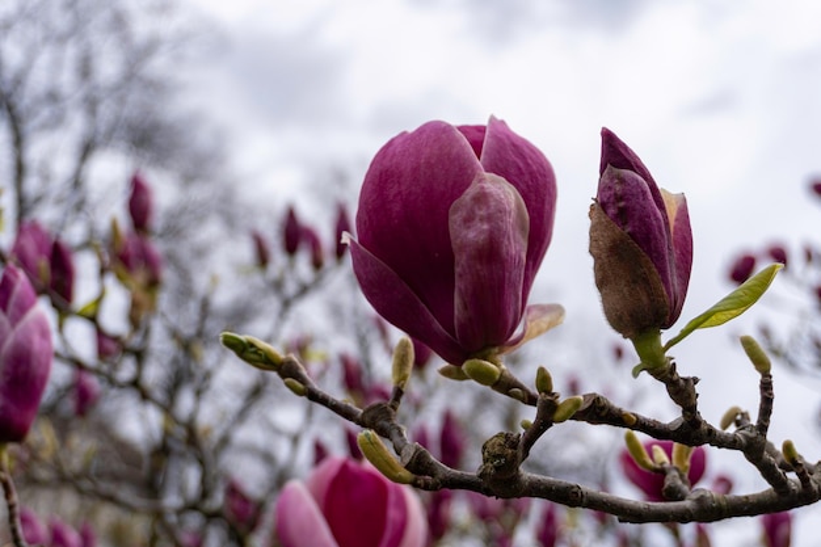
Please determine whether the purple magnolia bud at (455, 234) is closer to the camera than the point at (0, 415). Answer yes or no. Yes
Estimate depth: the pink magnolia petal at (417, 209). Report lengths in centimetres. Roughly 40.7 centimetres
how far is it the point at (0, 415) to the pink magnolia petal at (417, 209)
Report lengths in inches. Roughly 10.4 inches
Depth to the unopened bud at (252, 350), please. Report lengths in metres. Roughly 0.446 metres
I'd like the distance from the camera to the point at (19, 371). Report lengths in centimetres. Roughly 56.2 centimetres
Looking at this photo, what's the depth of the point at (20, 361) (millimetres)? Roughly 562 millimetres
